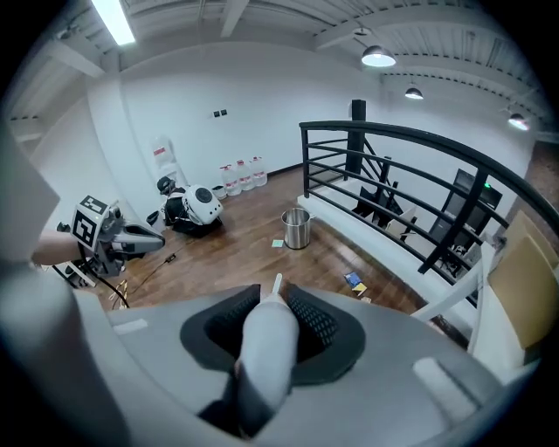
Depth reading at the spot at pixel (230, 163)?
~2.19 m

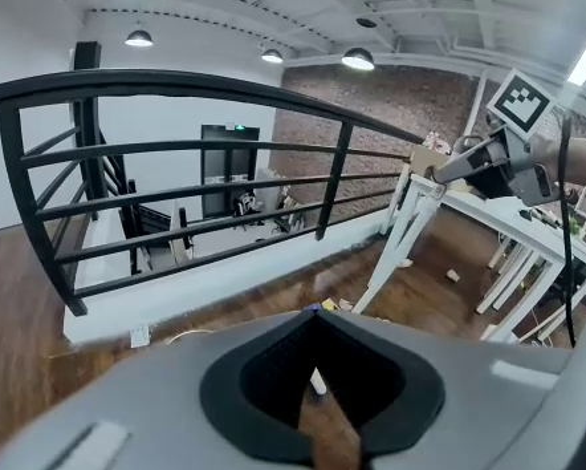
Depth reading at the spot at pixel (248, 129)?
~5.82 m

